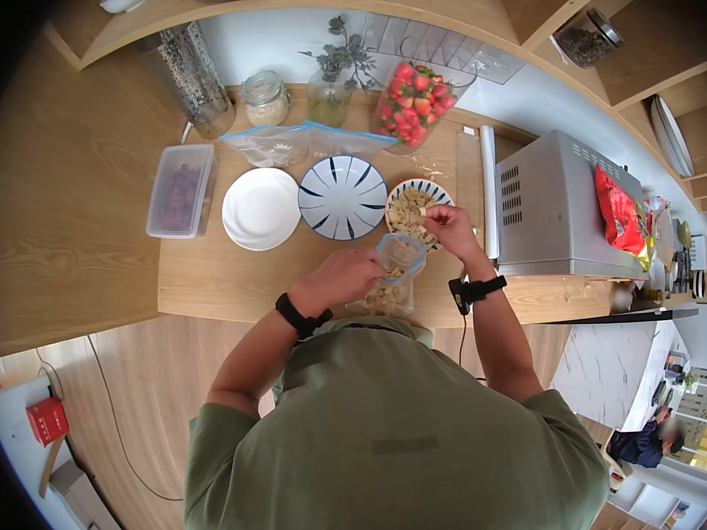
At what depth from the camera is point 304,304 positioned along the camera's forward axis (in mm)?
386

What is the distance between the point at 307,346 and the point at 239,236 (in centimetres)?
29.7

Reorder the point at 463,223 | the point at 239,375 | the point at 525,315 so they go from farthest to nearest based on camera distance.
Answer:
the point at 525,315
the point at 463,223
the point at 239,375

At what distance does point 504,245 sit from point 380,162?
0.38m

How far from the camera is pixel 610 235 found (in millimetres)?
358

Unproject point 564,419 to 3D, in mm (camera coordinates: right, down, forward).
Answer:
(249, 188, 213)

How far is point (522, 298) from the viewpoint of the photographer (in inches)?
26.18

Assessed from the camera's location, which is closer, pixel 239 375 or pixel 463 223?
pixel 239 375

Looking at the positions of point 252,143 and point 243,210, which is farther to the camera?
point 243,210

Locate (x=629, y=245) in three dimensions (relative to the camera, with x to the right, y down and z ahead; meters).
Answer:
(0.589, -0.047, 0.355)

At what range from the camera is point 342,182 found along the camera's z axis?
0.62m

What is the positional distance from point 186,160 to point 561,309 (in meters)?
1.19

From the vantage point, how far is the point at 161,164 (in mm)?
495

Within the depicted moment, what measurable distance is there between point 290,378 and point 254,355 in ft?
0.26

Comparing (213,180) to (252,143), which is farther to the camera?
(213,180)

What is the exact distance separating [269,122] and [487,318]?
2.050 ft

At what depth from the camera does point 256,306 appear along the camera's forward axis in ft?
1.91

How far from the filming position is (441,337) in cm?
154.1

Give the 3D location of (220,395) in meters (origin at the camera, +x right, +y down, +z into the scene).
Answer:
(-0.203, 0.189, 0.335)

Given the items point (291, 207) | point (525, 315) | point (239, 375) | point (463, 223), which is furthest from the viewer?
point (525, 315)

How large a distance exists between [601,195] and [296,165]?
0.70 meters

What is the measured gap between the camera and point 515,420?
0.21 m

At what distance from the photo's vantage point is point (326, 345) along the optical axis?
412mm
